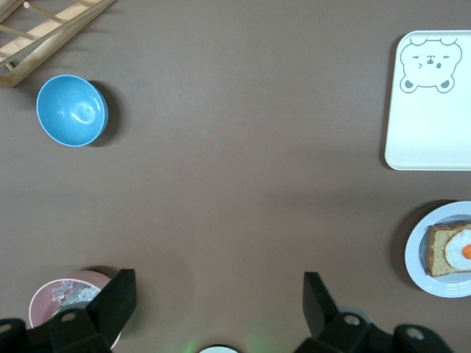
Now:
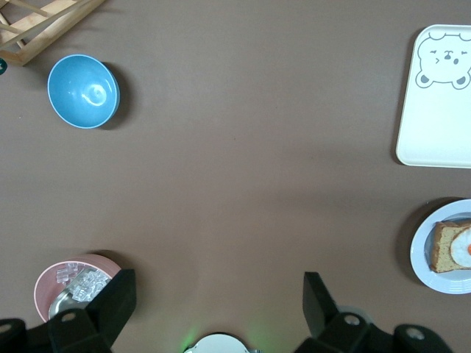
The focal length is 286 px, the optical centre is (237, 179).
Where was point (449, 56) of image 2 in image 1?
[431, 61]
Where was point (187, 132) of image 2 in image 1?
[176, 146]
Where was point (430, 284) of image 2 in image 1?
[426, 288]
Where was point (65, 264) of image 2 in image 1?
[59, 282]
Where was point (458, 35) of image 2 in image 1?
[439, 40]
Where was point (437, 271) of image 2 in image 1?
[433, 274]
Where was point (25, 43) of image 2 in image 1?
[14, 66]
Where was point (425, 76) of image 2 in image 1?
[409, 81]
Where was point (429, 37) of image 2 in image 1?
[410, 43]
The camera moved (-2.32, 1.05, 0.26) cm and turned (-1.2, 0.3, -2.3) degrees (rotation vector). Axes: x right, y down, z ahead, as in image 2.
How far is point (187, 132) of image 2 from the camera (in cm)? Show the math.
In image 1: (176, 146)
Lens distortion: small
Without the rotation = (176, 146) rotated by (1.2, -0.3, 2.3) degrees = (176, 137)
Shift in x = 176 - 187 = -11 px
Pixels from centre = 176 - 237 = -61 px
Depth = (focal length * move right - pixels from centre * move ahead) / shift = (286 * (-2.32) - (-61) * 0.26) / (-11) = (-663.52 - (-15.86)) / (-11) = -647.66 / (-11) = 58.9 cm
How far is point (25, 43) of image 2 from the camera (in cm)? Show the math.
In image 1: (14, 66)
Lens distortion: small
Without the rotation = (14, 66) rotated by (1.2, -0.3, 2.3) degrees = (14, 49)
Shift in x = 14 - 25 = -11 px
Pixels from centre = 14 - 237 = -223 px
Depth = (focal length * move right - pixels from centre * move ahead) / shift = (286 * (-2.32) - (-223) * 0.26) / (-11) = (-663.52 - (-57.98)) / (-11) = -605.54 / (-11) = 55.0 cm
